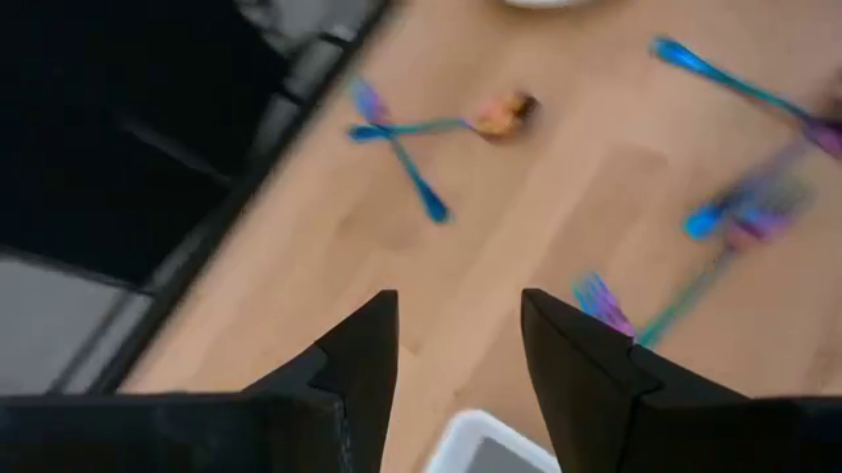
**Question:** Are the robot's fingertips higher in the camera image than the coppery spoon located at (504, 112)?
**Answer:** no

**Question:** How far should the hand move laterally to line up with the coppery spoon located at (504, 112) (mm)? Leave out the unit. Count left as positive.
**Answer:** -63

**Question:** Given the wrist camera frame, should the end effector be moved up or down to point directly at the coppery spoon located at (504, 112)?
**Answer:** up

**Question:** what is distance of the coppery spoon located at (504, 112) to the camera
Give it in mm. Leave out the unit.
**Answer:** 398

